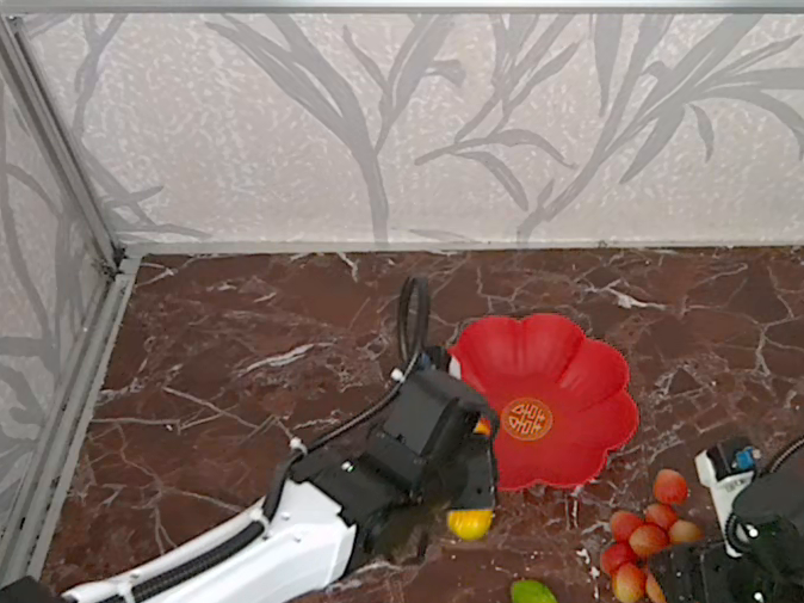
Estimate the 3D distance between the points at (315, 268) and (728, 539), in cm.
70.5
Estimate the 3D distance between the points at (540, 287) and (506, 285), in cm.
4.8
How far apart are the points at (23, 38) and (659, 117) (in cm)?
76.1
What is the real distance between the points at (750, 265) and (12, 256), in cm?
95.4
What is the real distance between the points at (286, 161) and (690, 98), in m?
0.53
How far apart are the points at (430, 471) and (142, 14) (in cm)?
67.3
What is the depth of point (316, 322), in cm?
116.3
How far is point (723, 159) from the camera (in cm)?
117.4
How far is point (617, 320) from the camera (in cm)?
116.5
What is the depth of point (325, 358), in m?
1.12
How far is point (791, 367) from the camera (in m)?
1.12
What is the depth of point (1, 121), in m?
1.02
